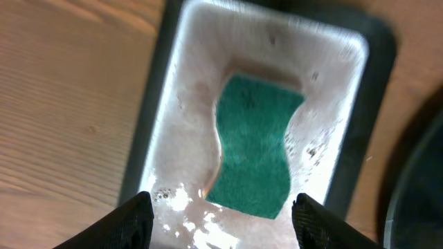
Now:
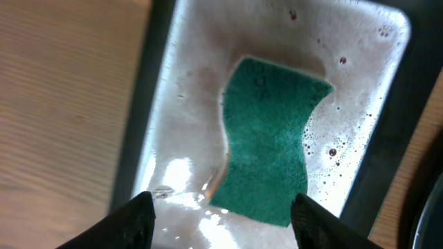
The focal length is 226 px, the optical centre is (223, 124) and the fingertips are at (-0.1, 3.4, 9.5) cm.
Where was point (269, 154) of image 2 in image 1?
[256, 154]
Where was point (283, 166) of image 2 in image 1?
[268, 164]
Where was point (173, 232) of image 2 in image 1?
[173, 229]
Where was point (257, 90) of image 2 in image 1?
[244, 101]
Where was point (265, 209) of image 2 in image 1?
[254, 203]
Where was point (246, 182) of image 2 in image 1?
[237, 179]
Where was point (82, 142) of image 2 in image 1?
[93, 150]
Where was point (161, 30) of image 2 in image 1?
[164, 54]
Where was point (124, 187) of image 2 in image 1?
[130, 190]
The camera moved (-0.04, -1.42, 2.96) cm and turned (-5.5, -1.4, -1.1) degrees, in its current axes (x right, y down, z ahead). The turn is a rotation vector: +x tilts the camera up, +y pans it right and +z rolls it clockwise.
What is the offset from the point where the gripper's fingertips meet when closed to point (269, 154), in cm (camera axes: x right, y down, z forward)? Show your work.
Same point in image 1: (256, 154)
Lens distortion: small
Corrected for the turn = (256, 154) rotated by (5.5, 1.4, 1.1) degrees = (261, 133)
Parallax in y = 133 - 154 = -21 px
Pixels from centre = 133 - 124 = 9 px
Depth = (focal length · move down - pixels from centre · move ahead) / parallax = (226 · (-1.42) - 9 · 2.96) / (-21) = (-320.92 - 26.64) / (-21) = -347.56 / (-21) = 16.6 cm
Right of the camera = (x - centre x) · depth / focal length = (269 - 223) · 16.6 / 226 = 3.4 cm
Down from the camera = (y - centre y) · depth / focal length = (154 - 124) · 16.6 / 226 = 2.2 cm
Offset = (right, down, depth) - fingertips = (3.4, 2.2, 16.6) - (-0.1, 3.4, 9.5) = (3.5, -1.2, 7.1) cm
Would the fingertips close on that exact spot? no
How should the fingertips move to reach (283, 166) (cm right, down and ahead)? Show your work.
Same point in image 1: (268, 164)
Lens distortion: small
Corrected for the turn = (268, 164) rotated by (5.5, 1.4, 1.1) degrees = (273, 143)
Parallax in y = 143 - 166 = -23 px
Pixels from centre = 143 - 124 = 19 px
Depth = (focal length · move down - pixels from centre · move ahead) / parallax = (226 · (-1.42) - 19 · 2.96) / (-23) = (-320.92 - 56.24) / (-23) = -377.16 / (-23) = 16.4 cm
Right of the camera = (x - centre x) · depth / focal length = (283 - 223) · 16.4 / 226 = 4.4 cm
Down from the camera = (y - centre y) · depth / focal length = (166 - 124) · 16.4 / 226 = 3.0 cm
Offset = (right, down, depth) - fingertips = (4.4, 3.0, 16.4) - (-0.1, 3.4, 9.5) = (4.5, -0.4, 6.9) cm
Would the fingertips close on that exact spot? no
